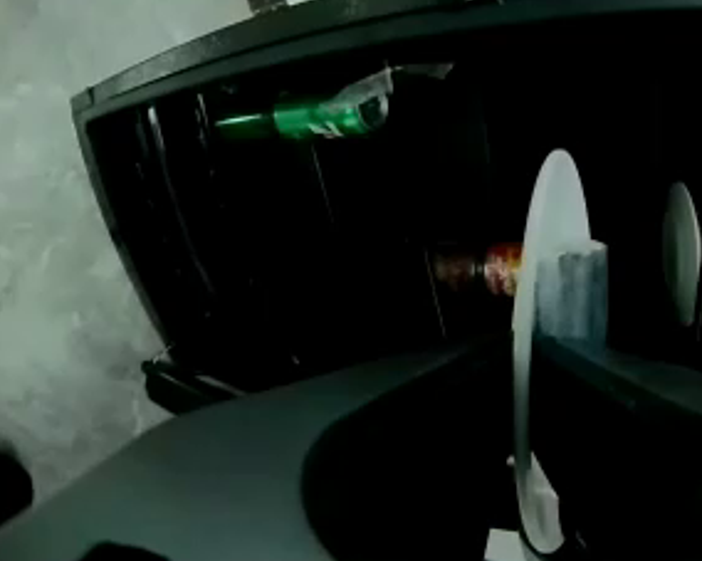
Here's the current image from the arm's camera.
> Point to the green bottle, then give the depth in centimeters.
(310,114), 35.4 cm
